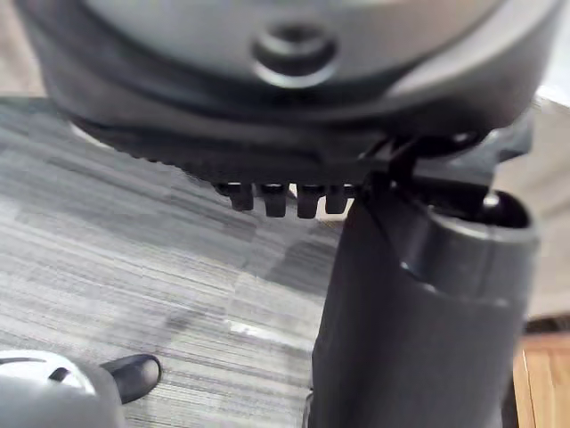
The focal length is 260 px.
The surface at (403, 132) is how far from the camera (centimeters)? Estimated at 5.2 centimeters.
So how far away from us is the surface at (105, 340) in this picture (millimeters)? The depth is 506 millimeters.
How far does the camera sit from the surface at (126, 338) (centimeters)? It's about 51.6 centimeters away.
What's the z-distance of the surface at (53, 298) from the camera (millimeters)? It's roughly 501 millimeters from the lens.
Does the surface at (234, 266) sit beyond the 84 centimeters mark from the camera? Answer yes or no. no
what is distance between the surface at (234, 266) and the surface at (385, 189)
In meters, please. Best guess: 0.594 meters.
